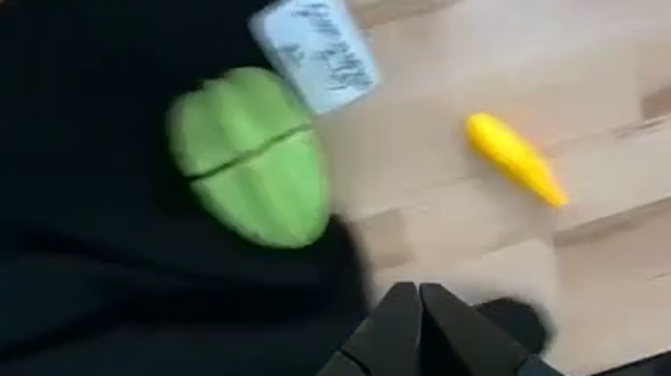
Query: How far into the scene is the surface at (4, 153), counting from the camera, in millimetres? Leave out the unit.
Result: 237
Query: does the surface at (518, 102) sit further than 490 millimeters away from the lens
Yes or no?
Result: no
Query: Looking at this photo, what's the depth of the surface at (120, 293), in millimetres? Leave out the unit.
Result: 250
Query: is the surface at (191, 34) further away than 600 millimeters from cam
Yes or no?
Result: no
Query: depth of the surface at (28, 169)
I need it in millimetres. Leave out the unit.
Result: 240
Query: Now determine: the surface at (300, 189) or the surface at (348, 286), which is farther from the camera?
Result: surface at (348, 286)
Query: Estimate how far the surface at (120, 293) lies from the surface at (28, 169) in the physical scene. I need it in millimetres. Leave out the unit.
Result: 64
